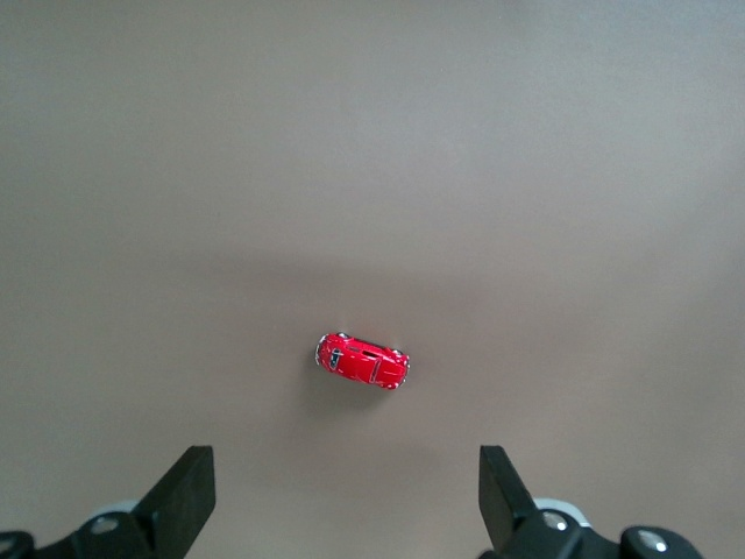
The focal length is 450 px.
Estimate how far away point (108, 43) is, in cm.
48.1
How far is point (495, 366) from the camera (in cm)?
55.5
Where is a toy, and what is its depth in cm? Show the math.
Pixel: (363, 361)
Edge pixels: (316, 347), (405, 374)
Apparent span = √((405 - 316)² + (374 - 347)²) = 93 px
Physical span ≈ 11.0 cm
Distance from the camera = focal length · physical span / apparent span = 450 · 11.0 / 93 = 53.2 cm
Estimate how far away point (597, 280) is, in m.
0.533
